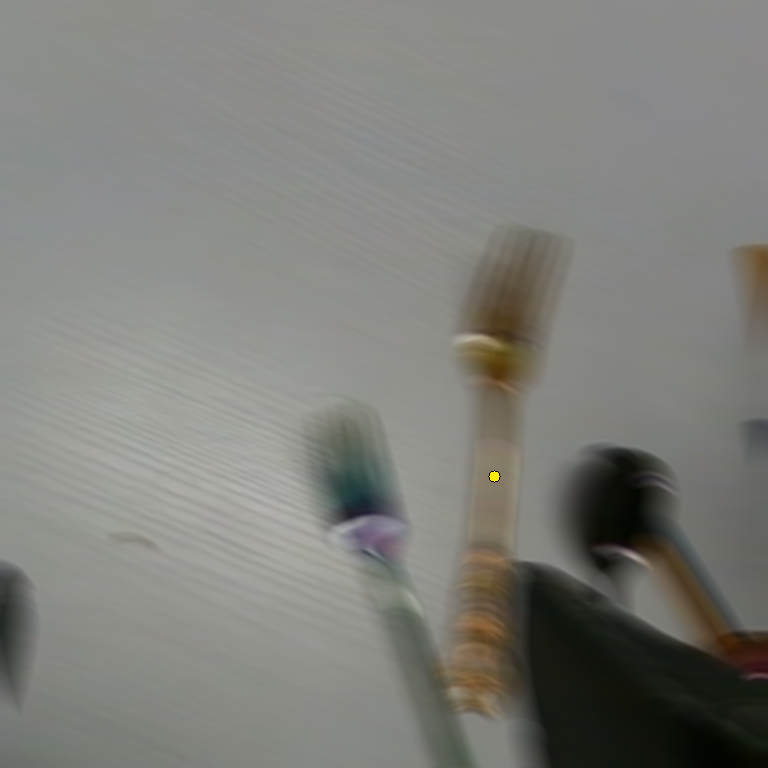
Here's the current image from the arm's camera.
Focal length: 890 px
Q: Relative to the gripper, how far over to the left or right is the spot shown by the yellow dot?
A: 9.1 cm right
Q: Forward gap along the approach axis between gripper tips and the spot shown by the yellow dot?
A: about 15.9 cm
